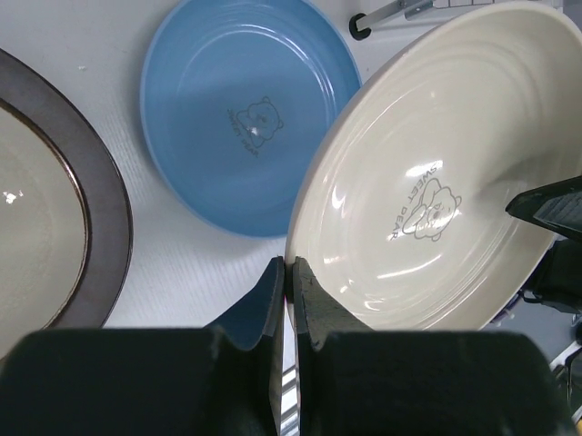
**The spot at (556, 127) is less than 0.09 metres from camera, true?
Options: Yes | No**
No

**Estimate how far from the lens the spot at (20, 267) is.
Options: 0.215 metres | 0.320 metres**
0.215 metres

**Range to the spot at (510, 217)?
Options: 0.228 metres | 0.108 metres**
0.228 metres

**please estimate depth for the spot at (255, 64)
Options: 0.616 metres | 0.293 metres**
0.293 metres

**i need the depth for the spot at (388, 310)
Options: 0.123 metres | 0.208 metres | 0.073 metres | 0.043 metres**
0.208 metres

